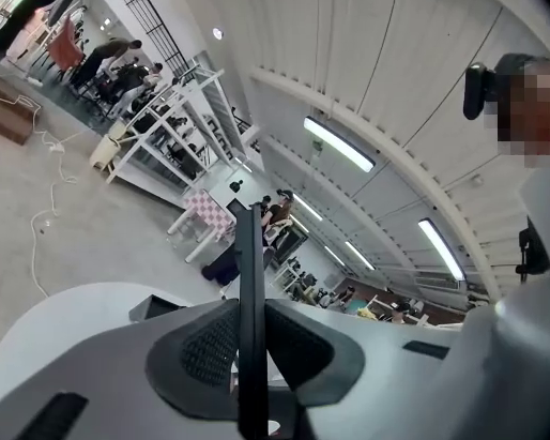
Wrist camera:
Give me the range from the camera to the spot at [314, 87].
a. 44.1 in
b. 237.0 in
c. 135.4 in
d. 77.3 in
d
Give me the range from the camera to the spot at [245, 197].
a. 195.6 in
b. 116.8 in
a
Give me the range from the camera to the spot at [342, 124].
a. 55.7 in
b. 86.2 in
b
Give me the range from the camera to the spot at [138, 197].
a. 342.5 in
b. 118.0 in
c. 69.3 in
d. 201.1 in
c
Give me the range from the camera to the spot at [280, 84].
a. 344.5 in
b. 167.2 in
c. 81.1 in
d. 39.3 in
c
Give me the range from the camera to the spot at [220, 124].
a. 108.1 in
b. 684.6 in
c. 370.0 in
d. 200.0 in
a
